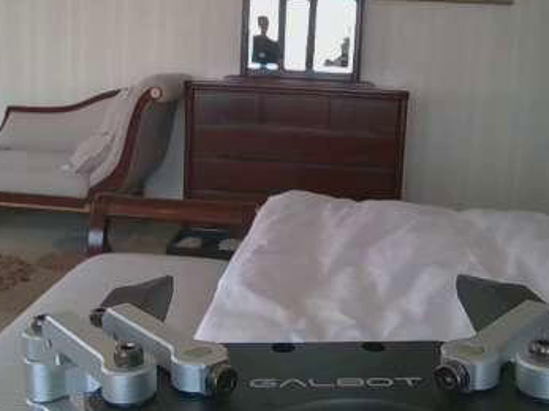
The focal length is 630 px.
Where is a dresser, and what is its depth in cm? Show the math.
Pixel: (265, 136)
Edges: (188, 137), (404, 142)
Apparent size = sqrt((404 - 188)^2 + (142 - 137)^2) = 216 px
True size: about 111.9 cm
Depth = focal length * true size / apparent size = 630 * 111.9 / 216 = 326.4 cm
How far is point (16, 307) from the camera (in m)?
2.366
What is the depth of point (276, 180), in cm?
325.7
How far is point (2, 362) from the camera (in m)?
1.105
